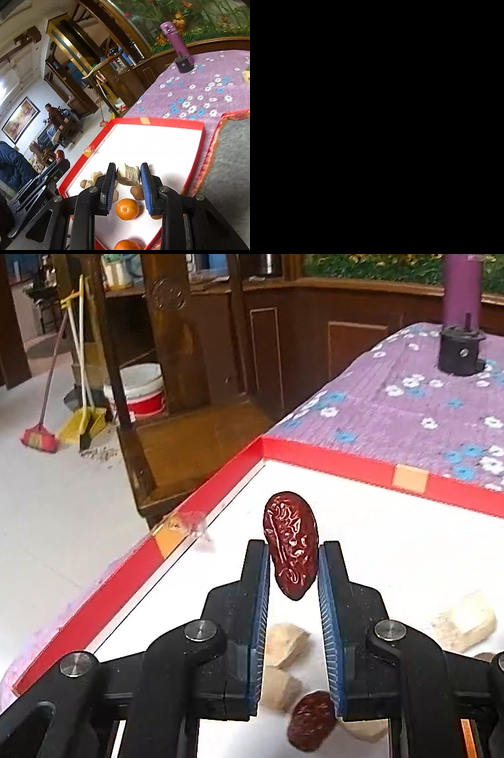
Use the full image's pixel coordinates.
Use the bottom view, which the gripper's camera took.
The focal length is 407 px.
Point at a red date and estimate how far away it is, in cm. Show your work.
Position in the image: (291, 555)
Opposite edges: (281, 491), (305, 593)
Size in the image = √((305 − 281)² + (593 − 491)²) = 105 px
Real size ≈ 3.1 cm
Distance = focal length × real size ÷ size in the image = 407 × 3.1 ÷ 105 = 12.0 cm
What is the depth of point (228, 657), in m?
0.075
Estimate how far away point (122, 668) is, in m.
0.070
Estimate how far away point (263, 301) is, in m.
1.470
